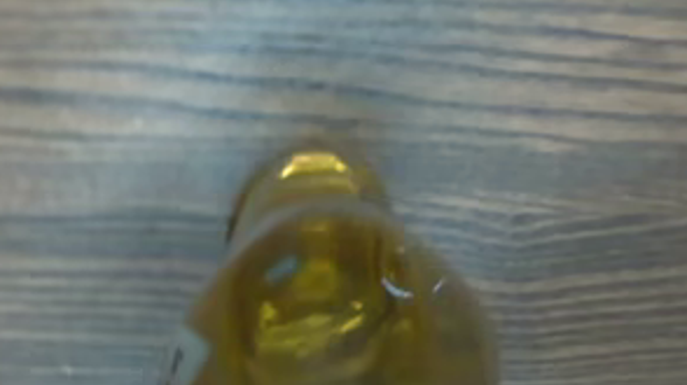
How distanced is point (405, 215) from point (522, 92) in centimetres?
4.7

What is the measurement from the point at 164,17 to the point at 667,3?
0.455 feet

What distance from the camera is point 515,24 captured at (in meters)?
0.208

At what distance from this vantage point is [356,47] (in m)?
0.207

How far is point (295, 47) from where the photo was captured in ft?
0.675

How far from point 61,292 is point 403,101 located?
10.8 centimetres

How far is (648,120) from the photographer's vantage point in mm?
214

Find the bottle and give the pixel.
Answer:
(325, 318)

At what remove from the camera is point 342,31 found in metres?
0.206

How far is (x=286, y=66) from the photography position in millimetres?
206

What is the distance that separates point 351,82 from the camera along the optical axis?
0.208 meters

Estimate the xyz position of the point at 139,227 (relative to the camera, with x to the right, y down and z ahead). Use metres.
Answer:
(-0.057, 0.009, 0.209)

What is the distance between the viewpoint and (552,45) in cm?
21.0

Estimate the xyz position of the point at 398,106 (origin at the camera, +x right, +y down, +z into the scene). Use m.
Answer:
(0.015, -0.024, 0.209)

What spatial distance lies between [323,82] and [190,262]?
6.2 centimetres
